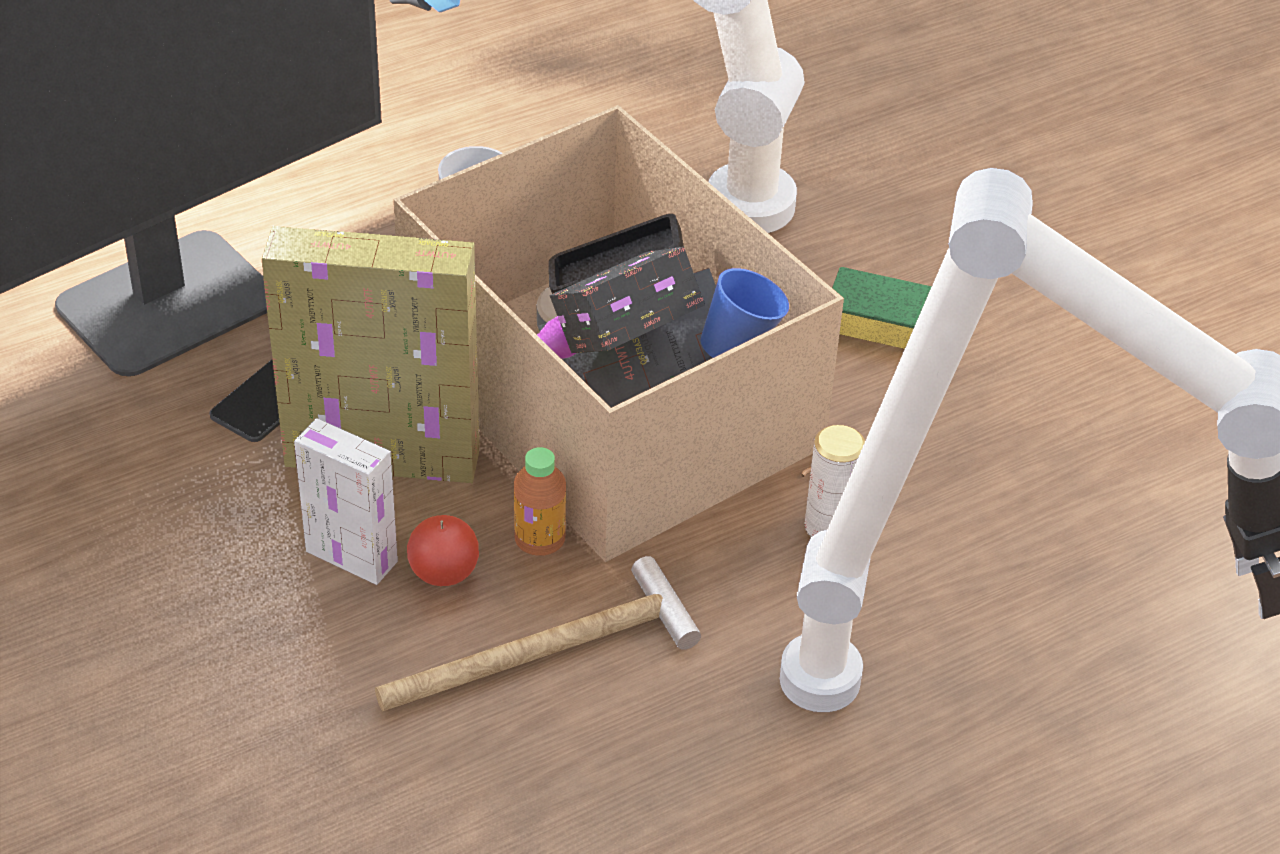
Looking through the camera, the bottle seen at 539,504 is about two hundred thirty-six centimetres away.
The estimated depth of the box seen at 377,344 from the camera is two hundred thirty-five centimetres.
The depth of the monitor seen at 162,147 is two hundred fifty-two centimetres.
The distance between the camera and the spot at pixel 681,445 comes out to two hundred thirty-six centimetres.
When the spot at pixel 771,224 and the spot at pixel 624,726 are compared by distance to the camera, the closer is the spot at pixel 624,726.
